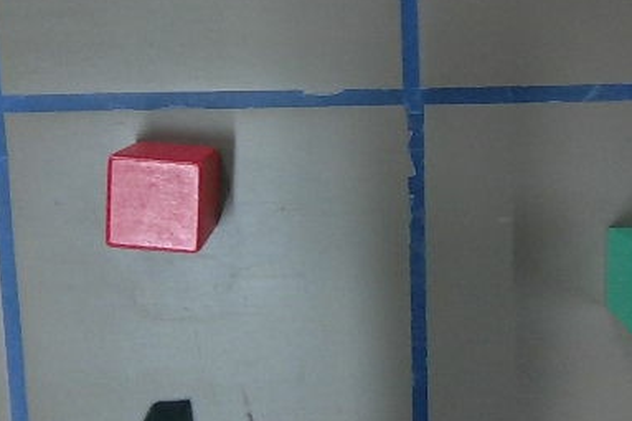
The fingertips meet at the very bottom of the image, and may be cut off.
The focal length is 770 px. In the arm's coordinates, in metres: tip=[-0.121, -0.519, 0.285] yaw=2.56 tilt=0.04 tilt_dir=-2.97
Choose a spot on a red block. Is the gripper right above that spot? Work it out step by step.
Red block: pixel (165, 185)
Spot straight below the gripper: (373, 195)
Offset right in the picture ≈ -0.108 m
Offset up in the picture ≈ 0.017 m
Picture right, in the arm's axes = (cos(yaw), sin(yaw)) = (cos(2.56), sin(2.56)) = (-0.836, 0.549)
Picture up, in the arm's axes = (-sin(yaw), cos(yaw)) = (-0.549, -0.836)
Move = offset right × picture right + offset up × picture up = -0.108 × (-0.836, 0.549) + 0.017 × (-0.549, -0.836) = (0.081, -0.074) m
Target = tip + move = (-0.121, -0.519) + (0.081, -0.074) = (-0.040, -0.593) m
Distance to move = √(0.081² + (-0.074)²) = 0.110 m
Lined up (within 0.02 m)? 0.110 ≥ 0.02, so no
